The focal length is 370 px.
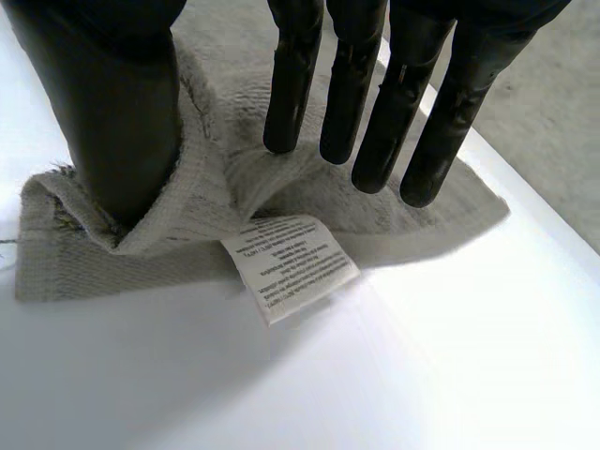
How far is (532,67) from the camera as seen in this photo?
1.830ft

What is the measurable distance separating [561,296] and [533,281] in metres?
0.044

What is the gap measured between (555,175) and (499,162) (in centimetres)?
8.7

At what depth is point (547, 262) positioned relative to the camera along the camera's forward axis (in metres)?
0.478

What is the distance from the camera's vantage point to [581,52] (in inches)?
20.52

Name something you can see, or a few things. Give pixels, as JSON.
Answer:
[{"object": "care label", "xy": [291, 262]}]

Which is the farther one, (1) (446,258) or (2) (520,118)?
(2) (520,118)

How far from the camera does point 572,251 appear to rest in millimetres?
523

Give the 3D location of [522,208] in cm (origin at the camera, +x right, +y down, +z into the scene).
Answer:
(32.7, -1.9, 53.1)

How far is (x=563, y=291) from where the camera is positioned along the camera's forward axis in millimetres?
457

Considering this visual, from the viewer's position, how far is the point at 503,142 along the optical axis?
60.4 cm

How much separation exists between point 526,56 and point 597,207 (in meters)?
0.253

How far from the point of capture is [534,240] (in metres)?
0.494

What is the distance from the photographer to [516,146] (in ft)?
1.954

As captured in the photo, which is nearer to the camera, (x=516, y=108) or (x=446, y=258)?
(x=446, y=258)

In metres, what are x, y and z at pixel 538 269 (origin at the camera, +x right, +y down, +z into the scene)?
(0.304, 0.060, 0.460)

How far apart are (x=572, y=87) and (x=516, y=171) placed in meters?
0.138
